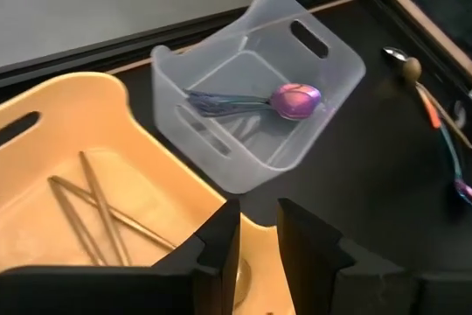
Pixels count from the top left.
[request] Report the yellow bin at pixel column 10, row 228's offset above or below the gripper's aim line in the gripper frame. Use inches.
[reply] Move 2.2 inches down.
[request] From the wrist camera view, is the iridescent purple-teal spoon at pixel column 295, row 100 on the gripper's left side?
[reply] no
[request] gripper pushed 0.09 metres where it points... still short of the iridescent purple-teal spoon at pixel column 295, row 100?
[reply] yes
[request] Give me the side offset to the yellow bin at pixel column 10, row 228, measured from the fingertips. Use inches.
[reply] 6.5 inches to the left, more or less.
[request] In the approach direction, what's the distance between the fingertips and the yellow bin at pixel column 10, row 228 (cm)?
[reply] 7.0 centimetres in the pointing direction.
